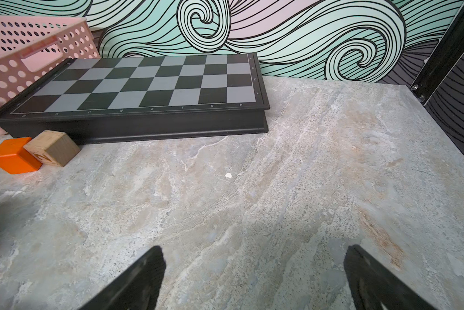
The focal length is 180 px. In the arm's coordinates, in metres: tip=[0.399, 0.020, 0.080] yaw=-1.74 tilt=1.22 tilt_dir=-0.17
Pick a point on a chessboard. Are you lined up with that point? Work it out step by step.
Chessboard: pixel (154, 84)
Spot straight below the gripper: (251, 286)
Error right in the picture: about -0.152 m
Error up in the picture: about 0.234 m
Picture right, in the arm's axes = (cos(yaw), sin(yaw)) = (cos(-1.74), sin(-1.74)) = (-0.168, -0.986)
Picture up, in the arm's axes = (-sin(yaw), cos(yaw)) = (0.986, -0.168)
Move = error right * picture right + error up * picture up = -0.152 * (-0.168, -0.986) + 0.234 * (0.986, -0.168) = (0.256, 0.111) m
Target = tip + move = (0.399, 0.020) + (0.256, 0.111) = (0.655, 0.131) m
Length of the move = sqrt(0.256^2 + 0.111^2) = 0.279 m
Lined up (within 0.02 m)? 0.279 >= 0.02, so no
